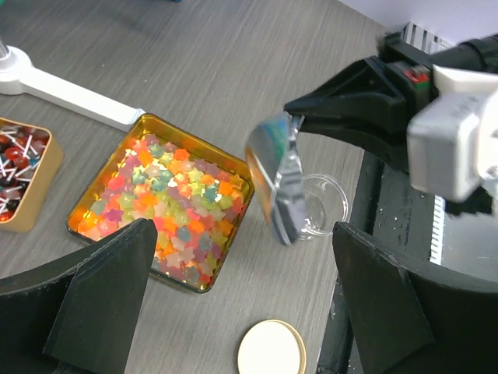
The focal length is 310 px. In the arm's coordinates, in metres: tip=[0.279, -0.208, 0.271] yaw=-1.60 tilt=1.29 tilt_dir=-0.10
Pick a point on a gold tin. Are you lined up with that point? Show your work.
Gold tin: at (21, 222)
Where the gripper would land if lowered vertically: (197, 280)
Gap right in the picture ≈ -0.191 m
Gap up in the picture ≈ 0.052 m
Picture right, in the arm's axes = (cos(yaw), sin(yaw)) = (cos(-1.60), sin(-1.60)) = (-0.029, -1.000)
Picture up, in the arm's axes = (-sin(yaw), cos(yaw)) = (1.000, -0.029)
Move = gap right · picture right + gap up · picture up = -0.191 · (-0.029, -1.000) + 0.052 · (1.000, -0.029) = (0.058, 0.189) m
Goal = tip + move = (0.279, -0.208) + (0.058, 0.189) = (0.337, -0.019) m
Length of the move = √(0.058² + 0.189²) = 0.198 m
Lined up (within 0.02 m)? 0.198 ≥ 0.02, so no
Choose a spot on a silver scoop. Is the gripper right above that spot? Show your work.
Silver scoop: at (272, 157)
Where the gripper would land if lowered vertically: (197, 280)
Gap right in the picture ≈ 0.024 m
Gap up in the picture ≈ 0.052 m
Picture right, in the arm's axes = (cos(yaw), sin(yaw)) = (cos(-1.60), sin(-1.60)) = (-0.029, -1.000)
Picture up, in the arm's axes = (-sin(yaw), cos(yaw)) = (1.000, -0.029)
Move = gap right · picture right + gap up · picture up = 0.024 · (-0.029, -1.000) + 0.052 · (1.000, -0.029) = (0.051, -0.026) m
Goal = tip + move = (0.279, -0.208) + (0.051, -0.026) = (0.330, -0.234) m
Length of the move = √(0.051² + (-0.026)²) = 0.057 m
Lined up (within 0.02 m)? 0.057 ≥ 0.02, so no
